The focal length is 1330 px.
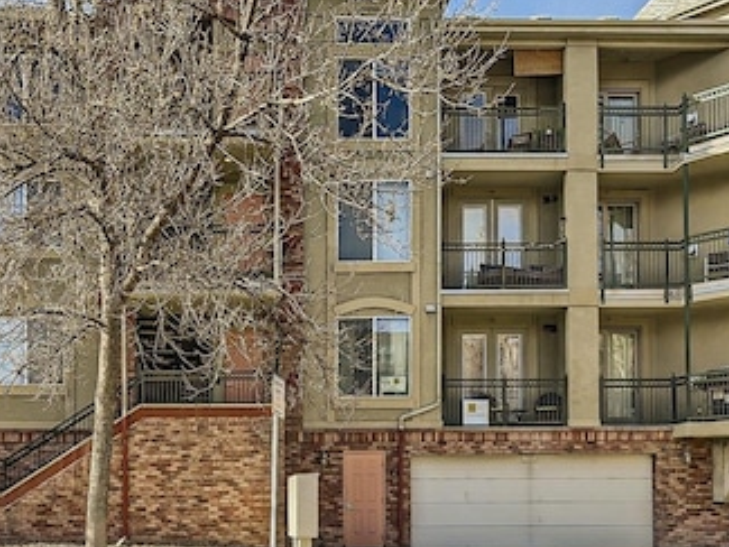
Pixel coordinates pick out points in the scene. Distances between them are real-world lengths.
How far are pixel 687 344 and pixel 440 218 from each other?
532cm

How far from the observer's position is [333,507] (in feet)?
83.3

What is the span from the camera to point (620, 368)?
2834 centimetres

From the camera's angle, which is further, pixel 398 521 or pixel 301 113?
pixel 398 521

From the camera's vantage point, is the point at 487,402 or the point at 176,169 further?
the point at 487,402

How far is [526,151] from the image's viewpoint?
27279 mm

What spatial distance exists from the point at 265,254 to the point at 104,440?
8.29 m

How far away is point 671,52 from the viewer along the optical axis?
28.0 metres

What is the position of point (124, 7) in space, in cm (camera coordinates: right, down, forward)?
(-302, -336, 1651)

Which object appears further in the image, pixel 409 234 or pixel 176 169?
pixel 409 234

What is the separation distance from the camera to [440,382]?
26.2 meters

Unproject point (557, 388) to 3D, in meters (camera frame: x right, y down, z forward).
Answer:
(3.83, 2.31, 27.14)

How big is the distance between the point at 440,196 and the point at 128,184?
39.0ft

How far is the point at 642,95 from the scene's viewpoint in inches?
1129

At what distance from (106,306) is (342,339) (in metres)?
9.63

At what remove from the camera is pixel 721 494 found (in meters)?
26.4

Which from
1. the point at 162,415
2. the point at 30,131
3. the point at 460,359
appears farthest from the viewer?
the point at 460,359

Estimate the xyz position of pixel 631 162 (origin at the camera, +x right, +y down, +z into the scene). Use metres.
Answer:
(5.33, -2.24, 27.27)

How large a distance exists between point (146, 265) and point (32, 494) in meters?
8.08

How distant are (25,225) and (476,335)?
43.9 feet

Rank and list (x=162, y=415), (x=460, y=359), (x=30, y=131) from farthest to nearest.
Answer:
1. (x=460, y=359)
2. (x=162, y=415)
3. (x=30, y=131)

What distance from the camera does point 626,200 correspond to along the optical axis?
28800mm

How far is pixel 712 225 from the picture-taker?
28.1 metres
